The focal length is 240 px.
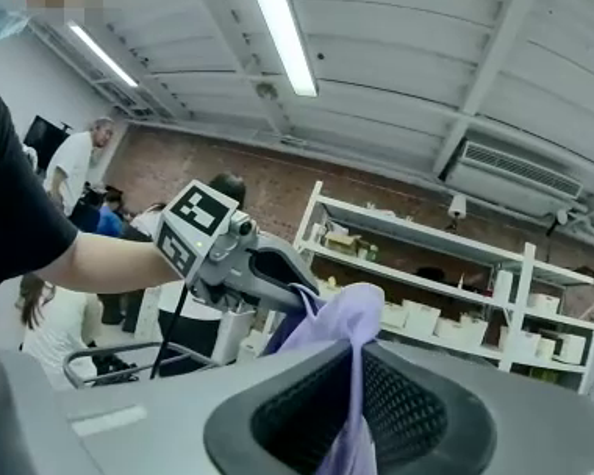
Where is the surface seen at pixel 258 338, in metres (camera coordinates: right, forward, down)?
(-0.407, 2.337, 1.001)

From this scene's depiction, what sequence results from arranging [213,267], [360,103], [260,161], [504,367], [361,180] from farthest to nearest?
[260,161] > [361,180] > [360,103] > [504,367] > [213,267]

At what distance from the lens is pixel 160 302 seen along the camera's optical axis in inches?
83.63

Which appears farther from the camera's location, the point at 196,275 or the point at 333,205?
the point at 333,205

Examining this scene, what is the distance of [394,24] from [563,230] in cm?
288.0

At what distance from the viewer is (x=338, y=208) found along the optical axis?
2.09m

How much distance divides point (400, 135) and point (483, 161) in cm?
94.8

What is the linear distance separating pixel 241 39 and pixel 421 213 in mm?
2501

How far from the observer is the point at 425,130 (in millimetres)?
1972

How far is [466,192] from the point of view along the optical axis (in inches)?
84.04

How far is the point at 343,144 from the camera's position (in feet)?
9.06

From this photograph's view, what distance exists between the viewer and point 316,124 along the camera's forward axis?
272.6 cm

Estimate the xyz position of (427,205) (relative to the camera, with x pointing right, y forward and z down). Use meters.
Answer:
(1.442, 2.351, -0.357)

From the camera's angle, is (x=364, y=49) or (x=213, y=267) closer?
(x=213, y=267)

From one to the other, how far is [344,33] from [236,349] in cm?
295.8

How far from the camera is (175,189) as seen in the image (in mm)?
3406

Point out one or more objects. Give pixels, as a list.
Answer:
- shirt [344, 439]

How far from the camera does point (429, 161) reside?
7.732 feet
